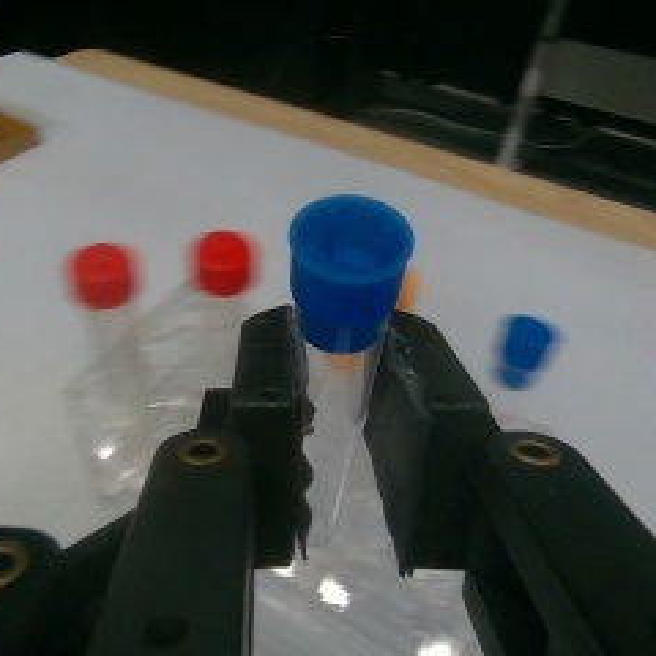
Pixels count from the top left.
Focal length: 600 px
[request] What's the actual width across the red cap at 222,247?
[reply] That'd be about 1.6 centimeters.
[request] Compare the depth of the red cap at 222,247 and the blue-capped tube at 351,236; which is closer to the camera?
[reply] The blue-capped tube is the nearer one.
